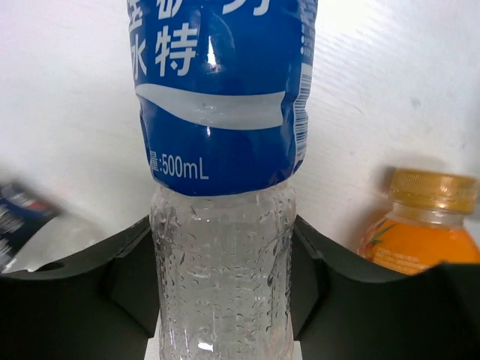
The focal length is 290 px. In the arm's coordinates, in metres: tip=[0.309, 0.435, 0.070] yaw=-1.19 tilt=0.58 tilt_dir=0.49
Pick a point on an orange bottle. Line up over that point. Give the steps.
Orange bottle: at (420, 232)
Where the gripper would land: (227, 217)
Offset right in the image ≈ 0.099 m
Offset up in the image ≈ -0.007 m
Image right, in the arm's axes = (cos(yaw), sin(yaw)) = (cos(-1.19), sin(-1.19)) = (0.372, -0.928)
Image up, in the arm's axes = (-sin(yaw), cos(yaw)) = (0.928, 0.372)
Move = offset right × image right + offset up × image up = 0.099 × (0.372, -0.928) + (-0.007) × (0.928, 0.372) = (0.030, -0.094) m
Target = tip + move = (0.309, 0.435) + (0.030, -0.094) = (0.339, 0.341) m
Distance to move = √(0.030² + (-0.094)²) = 0.099 m
Lined up to begin with (within 0.02 m)? 0.099 ≥ 0.02, so no
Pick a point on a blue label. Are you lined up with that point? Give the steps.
Blue label: at (221, 112)
Where the gripper would land: (227, 217)
Offset right in the image ≈ 0.004 m
Offset up in the image ≈ 0.056 m
Image right, in the arm's axes = (cos(yaw), sin(yaw)) = (cos(-1.19), sin(-1.19)) = (0.372, -0.928)
Image up, in the arm's axes = (-sin(yaw), cos(yaw)) = (0.928, 0.372)
Move = offset right × image right + offset up × image up = 0.004 × (0.372, -0.928) + 0.056 × (0.928, 0.372) = (0.053, 0.017) m
Target = tip + move = (0.309, 0.435) + (0.053, 0.017) = (0.362, 0.452) m
Distance to move = √(0.053² + 0.017²) = 0.056 m
Lined up (within 0.02 m)? 0.056 ≥ 0.02, so no
